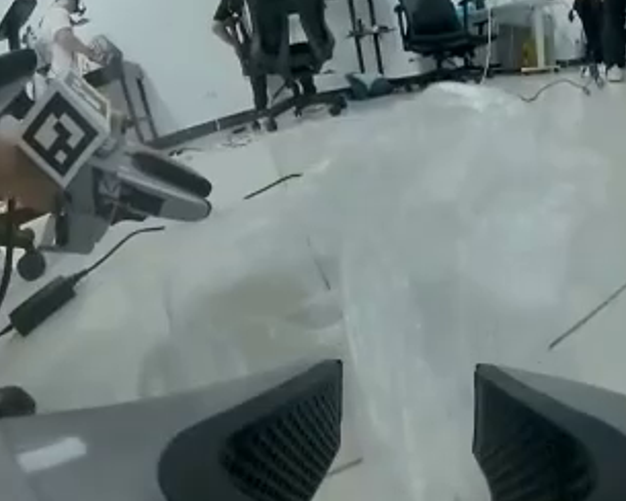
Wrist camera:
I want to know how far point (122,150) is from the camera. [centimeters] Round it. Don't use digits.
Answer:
Thirty-two centimetres
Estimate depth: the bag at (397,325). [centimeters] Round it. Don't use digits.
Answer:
Twenty-five centimetres
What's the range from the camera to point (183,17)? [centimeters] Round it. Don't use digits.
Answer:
Two hundred fifty-nine centimetres
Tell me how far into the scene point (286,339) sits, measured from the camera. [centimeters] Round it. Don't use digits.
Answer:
Twenty-eight centimetres
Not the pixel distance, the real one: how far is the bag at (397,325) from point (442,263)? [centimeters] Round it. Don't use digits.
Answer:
Nine centimetres
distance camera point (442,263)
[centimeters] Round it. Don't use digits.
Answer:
Thirty centimetres
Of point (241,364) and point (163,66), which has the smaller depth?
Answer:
Point (241,364)
